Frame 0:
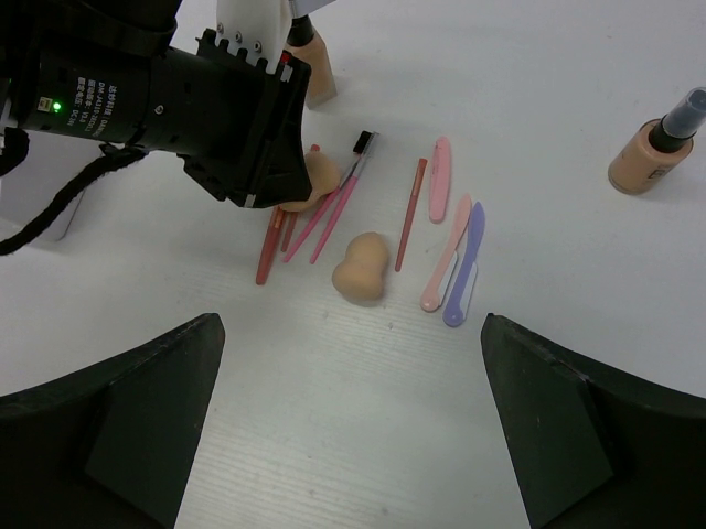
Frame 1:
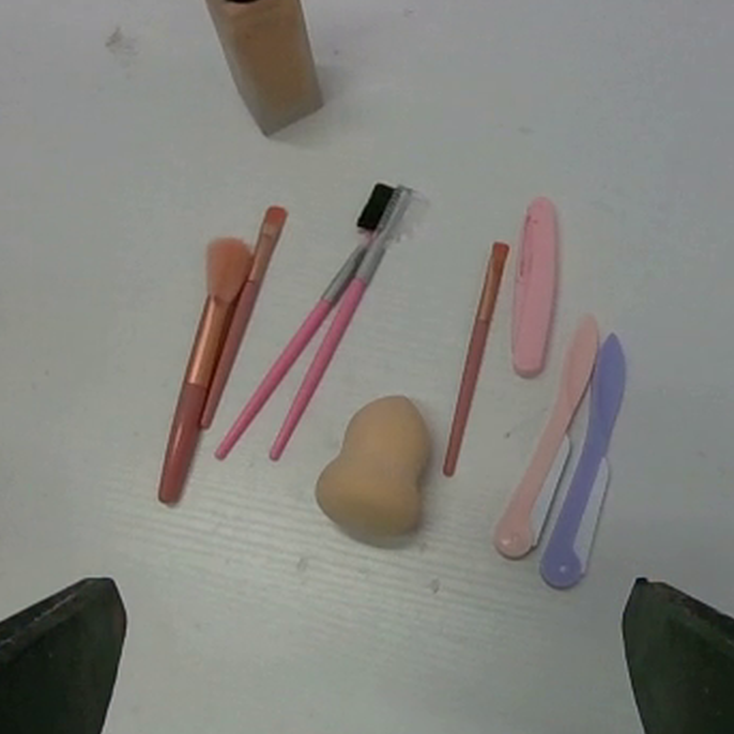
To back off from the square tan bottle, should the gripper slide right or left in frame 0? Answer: left
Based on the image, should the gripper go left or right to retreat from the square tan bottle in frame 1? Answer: right
